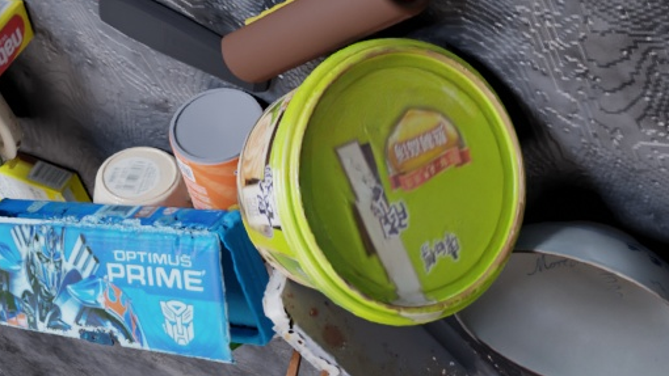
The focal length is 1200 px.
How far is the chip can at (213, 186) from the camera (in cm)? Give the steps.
Opposite edges: (224, 85), (233, 344)
Physical span across the line of sight ≈ 18.0 cm
Span in pixels = √((233 - 224)² + (344 - 85)²) = 259 px
Depth = focal length × physical span / span in pixels = 1200 × 18.0 / 259 = 83.4 cm
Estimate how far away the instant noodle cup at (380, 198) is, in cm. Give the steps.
Opposite edges: (239, 180), (526, 180)
Physical span across the line of sight ≈ 15.5 cm
Span in pixels = 526 - 239 = 287 px
Depth = focal length × physical span / span in pixels = 1200 × 15.5 / 287 = 64.8 cm
